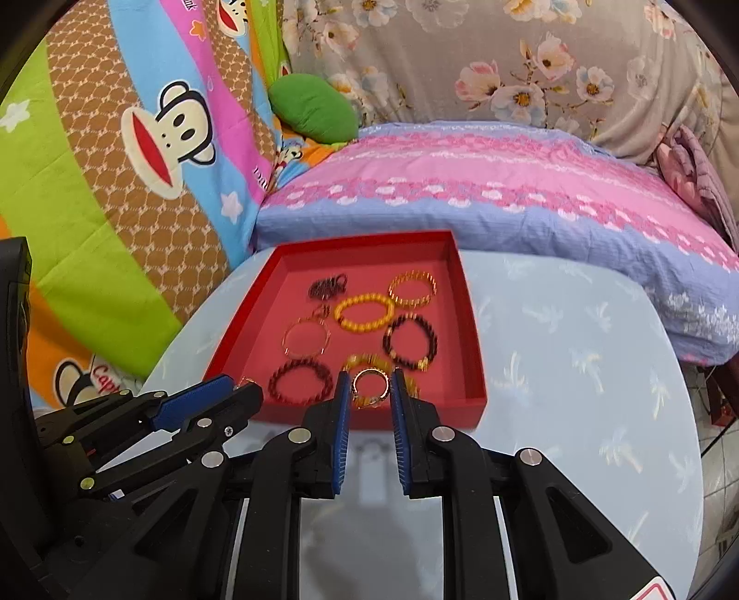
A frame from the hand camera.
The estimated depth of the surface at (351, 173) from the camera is 60.0 centimeters.
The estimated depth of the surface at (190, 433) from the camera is 9.0 centimeters.
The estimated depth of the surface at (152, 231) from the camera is 31.5 centimeters.
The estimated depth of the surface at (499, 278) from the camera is 33.4 centimeters.
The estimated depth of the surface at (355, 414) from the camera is 19.7 centimeters.
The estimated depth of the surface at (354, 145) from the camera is 83.3 centimeters.
